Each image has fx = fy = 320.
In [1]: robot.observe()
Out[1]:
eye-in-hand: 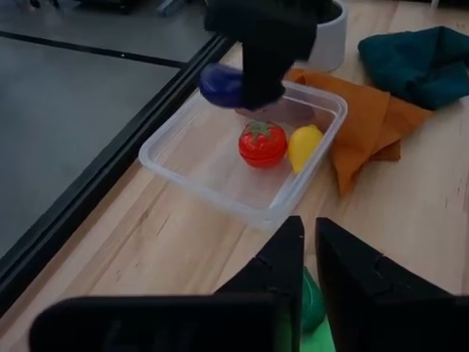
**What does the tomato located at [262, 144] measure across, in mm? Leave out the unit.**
53

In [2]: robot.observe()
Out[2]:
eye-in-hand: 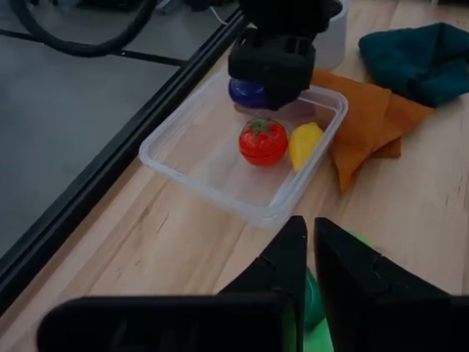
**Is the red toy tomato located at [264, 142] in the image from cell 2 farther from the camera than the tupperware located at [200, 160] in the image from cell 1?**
No

